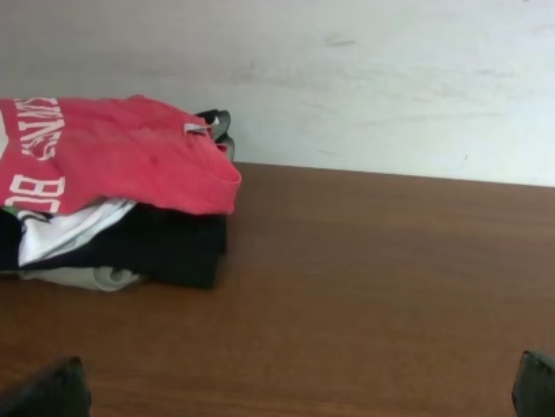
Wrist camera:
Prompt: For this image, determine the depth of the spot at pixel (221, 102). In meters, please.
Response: 0.619 m

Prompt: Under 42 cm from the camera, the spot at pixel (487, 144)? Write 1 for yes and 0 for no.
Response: 0

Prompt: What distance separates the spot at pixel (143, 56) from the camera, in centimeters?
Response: 61.0 cm

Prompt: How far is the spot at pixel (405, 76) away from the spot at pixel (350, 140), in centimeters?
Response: 10.9 cm

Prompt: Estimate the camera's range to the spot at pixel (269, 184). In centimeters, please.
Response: 58.9 cm

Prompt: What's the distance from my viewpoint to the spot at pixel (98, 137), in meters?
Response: 0.441 m

